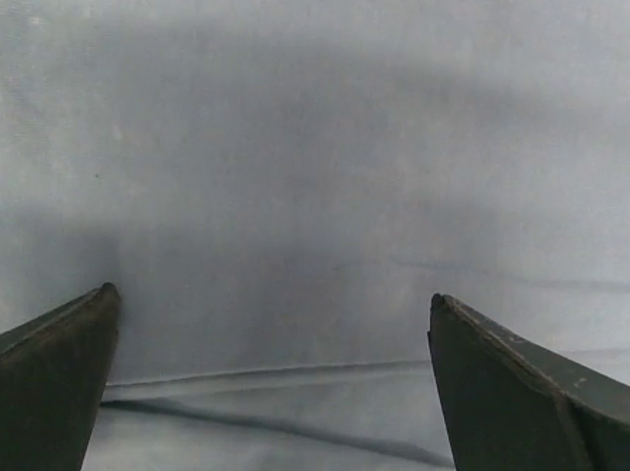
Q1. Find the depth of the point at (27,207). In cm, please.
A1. Close to 13.9 centimeters.

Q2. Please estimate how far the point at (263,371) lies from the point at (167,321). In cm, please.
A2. The distance is about 3.2 centimeters.

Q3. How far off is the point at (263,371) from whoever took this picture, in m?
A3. I'd estimate 0.165 meters.

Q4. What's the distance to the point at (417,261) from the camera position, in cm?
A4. Estimated at 17.0 centimeters.

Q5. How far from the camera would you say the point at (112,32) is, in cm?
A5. That's 13.5 centimeters.

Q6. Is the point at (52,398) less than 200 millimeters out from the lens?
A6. yes

